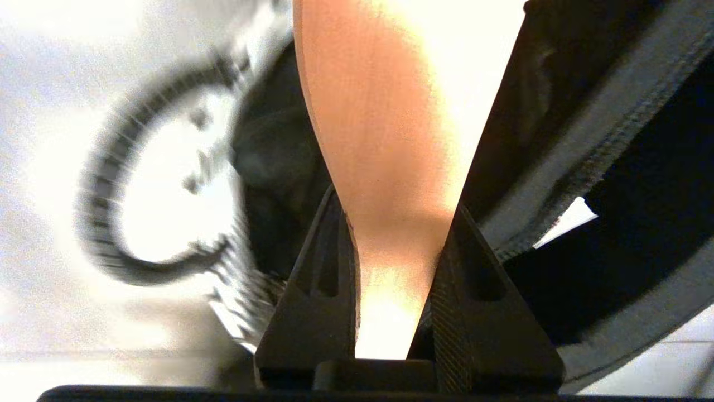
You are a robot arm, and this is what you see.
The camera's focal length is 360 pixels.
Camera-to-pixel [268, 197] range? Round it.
Around 28 cm
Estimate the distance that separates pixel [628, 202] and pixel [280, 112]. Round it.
Around 27 cm
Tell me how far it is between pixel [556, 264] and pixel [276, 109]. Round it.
Around 25 cm
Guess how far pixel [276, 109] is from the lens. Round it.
Around 24 cm
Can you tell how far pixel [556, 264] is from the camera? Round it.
Around 30 cm
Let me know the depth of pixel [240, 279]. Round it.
Around 29 cm
